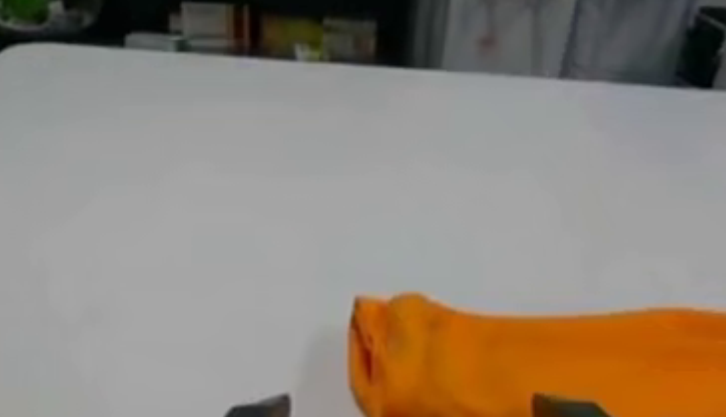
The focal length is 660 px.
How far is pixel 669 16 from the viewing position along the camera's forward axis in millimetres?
1891

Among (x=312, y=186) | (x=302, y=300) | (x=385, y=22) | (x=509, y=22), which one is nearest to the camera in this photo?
(x=302, y=300)

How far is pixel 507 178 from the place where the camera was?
42.7 centimetres

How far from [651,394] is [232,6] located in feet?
5.578

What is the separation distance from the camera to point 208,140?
0.447m

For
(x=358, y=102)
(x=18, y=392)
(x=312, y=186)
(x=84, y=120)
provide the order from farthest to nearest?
(x=358, y=102) > (x=84, y=120) > (x=312, y=186) > (x=18, y=392)

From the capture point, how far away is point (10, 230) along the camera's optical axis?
13.12 inches

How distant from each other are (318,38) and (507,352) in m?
1.612

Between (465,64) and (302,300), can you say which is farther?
(465,64)

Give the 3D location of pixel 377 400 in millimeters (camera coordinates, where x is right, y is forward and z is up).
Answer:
(6, 236, -70)

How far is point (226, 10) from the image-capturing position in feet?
5.843

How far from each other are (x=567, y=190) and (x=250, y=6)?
1.596 meters

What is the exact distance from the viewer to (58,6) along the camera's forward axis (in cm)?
163.4

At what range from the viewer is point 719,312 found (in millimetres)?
287

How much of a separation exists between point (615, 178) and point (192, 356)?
1.009 ft

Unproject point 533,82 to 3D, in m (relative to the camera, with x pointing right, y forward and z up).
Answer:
(0.158, 0.612, 0.115)

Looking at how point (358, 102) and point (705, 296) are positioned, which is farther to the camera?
point (358, 102)

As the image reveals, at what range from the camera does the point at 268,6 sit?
186.7 centimetres

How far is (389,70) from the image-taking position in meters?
0.610

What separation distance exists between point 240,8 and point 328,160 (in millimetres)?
1475

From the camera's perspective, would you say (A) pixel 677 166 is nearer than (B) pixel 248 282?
No

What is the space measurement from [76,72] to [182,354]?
36.6 centimetres

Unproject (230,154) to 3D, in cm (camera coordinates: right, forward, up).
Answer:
(-8.5, 43.1, 3.4)
